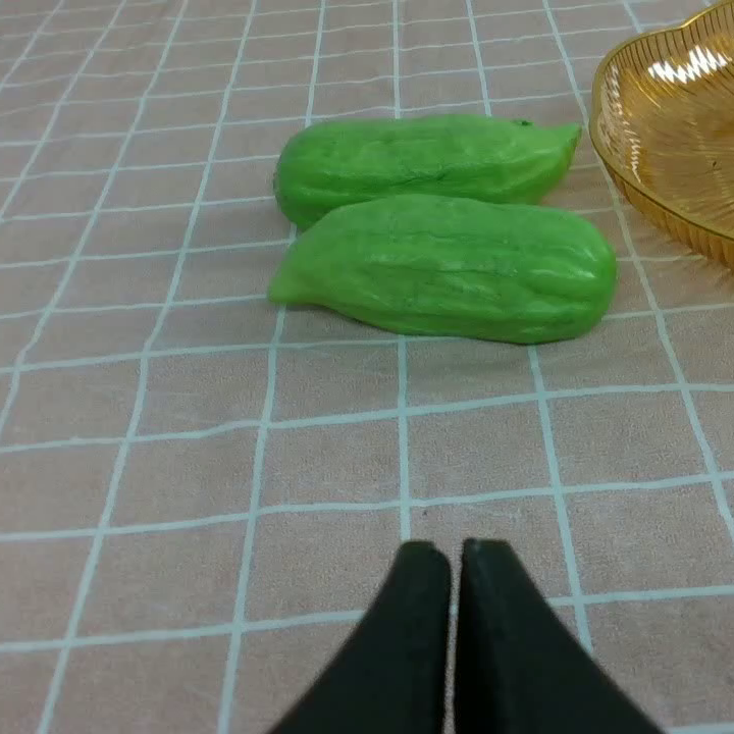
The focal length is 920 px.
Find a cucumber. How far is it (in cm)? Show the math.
Location: (439, 266)
Endpoints: (286, 253), (616, 281)
Span in pixels = sqrt((616 - 286)^2 + (281 - 253)^2) = 331 px
True span ≈ 12.3 cm
Depth = focal length * true span / span in pixels = 920 * 12.3 / 331 = 34.2 cm
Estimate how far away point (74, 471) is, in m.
0.307
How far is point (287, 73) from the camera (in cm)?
53.5
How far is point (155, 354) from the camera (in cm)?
35.0
